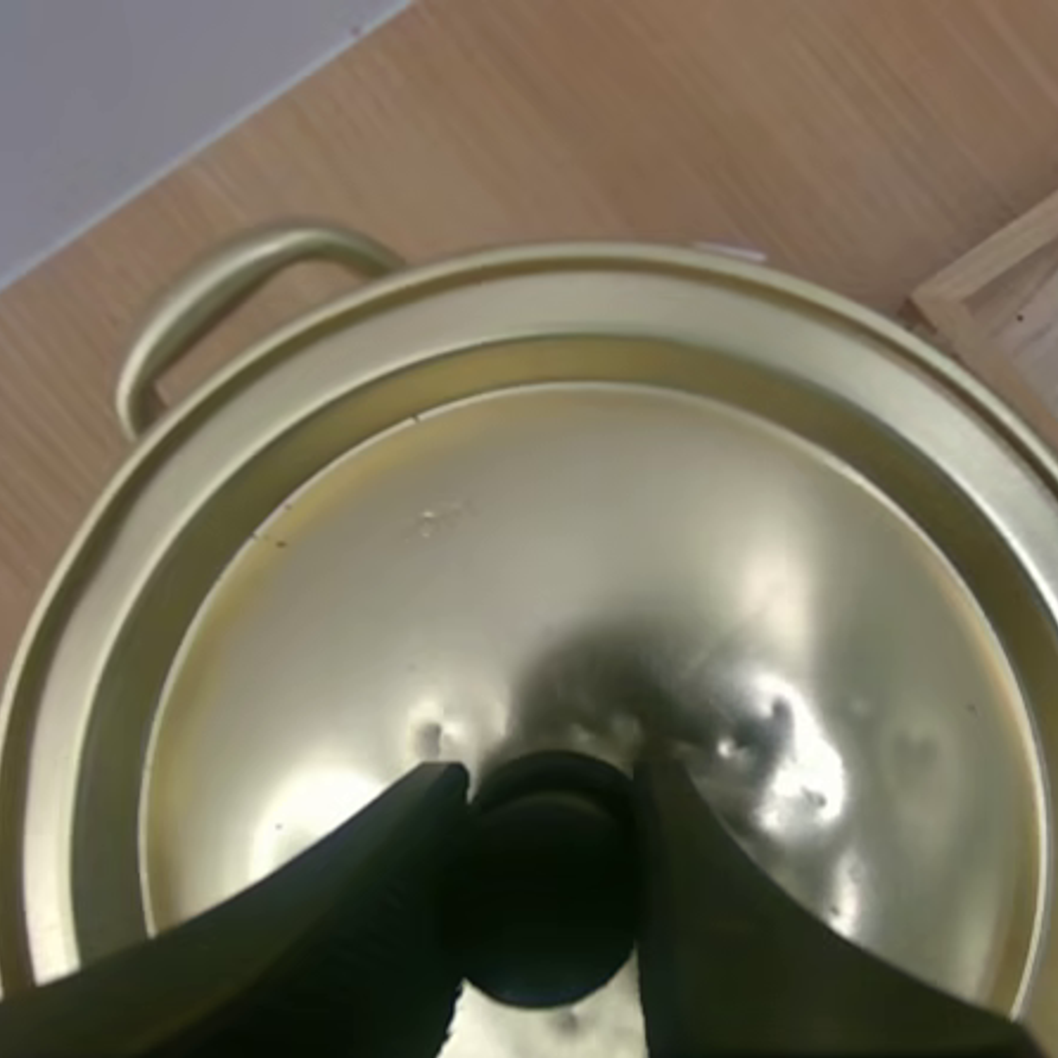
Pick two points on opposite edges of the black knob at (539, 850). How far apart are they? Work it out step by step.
Real size: about 3.2 cm
Endpoints: (539, 753), (539, 1006)
Size in the image = 1006 - 753 = 253 px
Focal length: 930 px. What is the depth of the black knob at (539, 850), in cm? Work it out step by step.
Depth = focal length * real size / size in the image = 930 * 3.2 / 253 = 11.8 cm
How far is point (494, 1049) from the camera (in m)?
0.132
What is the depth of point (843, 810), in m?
0.137
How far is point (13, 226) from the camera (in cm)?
23.2
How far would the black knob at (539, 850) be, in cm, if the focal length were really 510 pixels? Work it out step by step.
Depth = focal length * real size / size in the image = 510 * 3.2 / 253 = 6.5 cm
